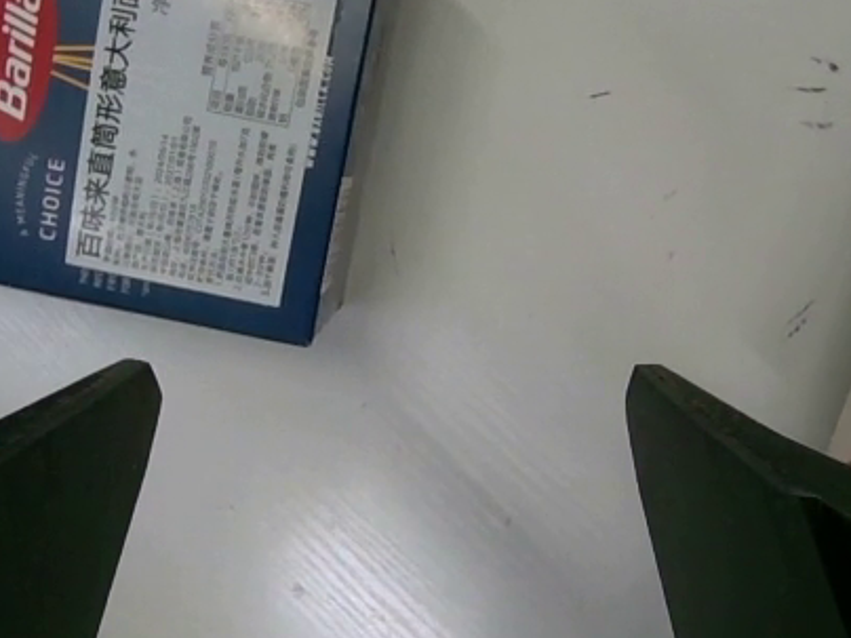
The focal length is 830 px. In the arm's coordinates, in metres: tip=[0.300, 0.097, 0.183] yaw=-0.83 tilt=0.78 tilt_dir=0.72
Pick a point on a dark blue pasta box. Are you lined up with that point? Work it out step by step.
Dark blue pasta box: at (53, 49)
Going straight down, the gripper lands at: (400, 283)
Offset right in the image ≈ -0.098 m
Offset up in the image ≈ 0.075 m
Image right, in the arm's axes = (cos(yaw), sin(yaw)) = (cos(-0.83), sin(-0.83)) = (0.675, -0.738)
Image up, in the arm's axes = (-sin(yaw), cos(yaw)) = (0.738, 0.675)
Move = offset right × image right + offset up × image up = -0.098 × (0.675, -0.738) + 0.075 × (0.738, 0.675) = (-0.011, 0.123) m
New position = tip + move = (0.300, 0.097) + (-0.011, 0.123) = (0.289, 0.220) m
Length of the move = √((-0.011)² + 0.123²) = 0.123 m
Lined up (within 0.02 m)? 0.123 ≥ 0.02, so no
